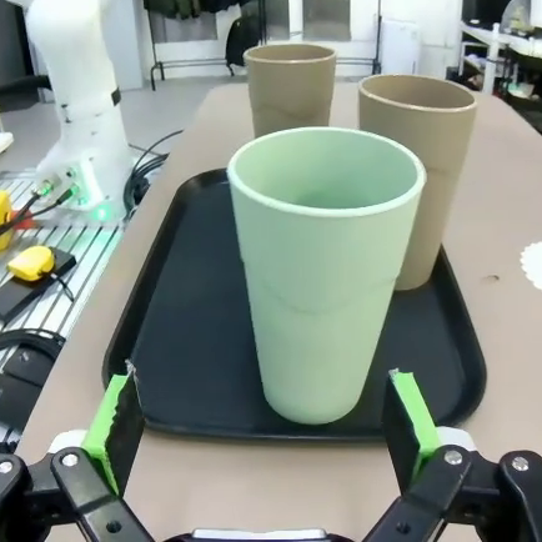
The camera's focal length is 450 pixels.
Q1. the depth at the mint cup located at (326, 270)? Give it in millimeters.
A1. The depth is 180 millimeters.

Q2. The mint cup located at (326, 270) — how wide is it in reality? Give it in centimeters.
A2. 7.2 centimeters wide.

